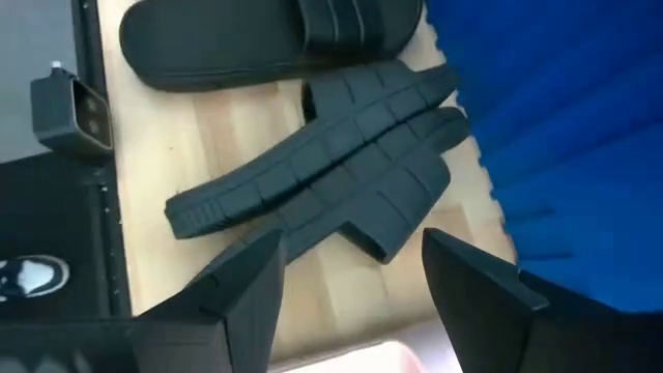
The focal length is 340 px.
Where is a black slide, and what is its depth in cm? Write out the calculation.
Pixel: (201, 45)
Endpoints: (121, 45), (404, 45)
Apparent span = 404 - 121 = 283 px
Real span ~ 23.5 cm
Distance = focal length * real span / apparent span = 340 * 23.5 / 283 = 28.2 cm
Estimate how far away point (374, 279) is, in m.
0.269
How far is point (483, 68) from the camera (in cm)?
28.6
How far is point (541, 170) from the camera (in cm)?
25.1
